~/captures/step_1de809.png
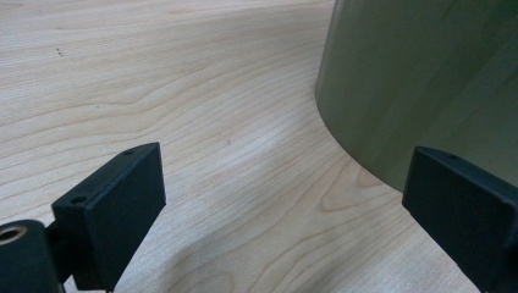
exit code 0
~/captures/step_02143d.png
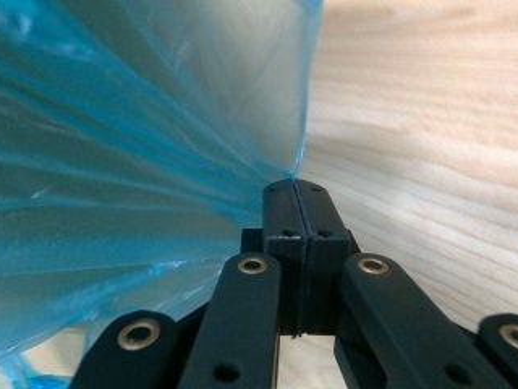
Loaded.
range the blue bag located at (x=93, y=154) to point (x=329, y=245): 14.6 cm
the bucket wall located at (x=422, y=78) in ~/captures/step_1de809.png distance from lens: 10.6 cm
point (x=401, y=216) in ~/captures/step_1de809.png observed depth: 13.4 cm
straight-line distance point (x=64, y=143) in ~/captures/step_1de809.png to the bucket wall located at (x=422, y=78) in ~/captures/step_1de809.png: 17.3 cm
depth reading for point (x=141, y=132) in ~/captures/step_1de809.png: 14.9 cm
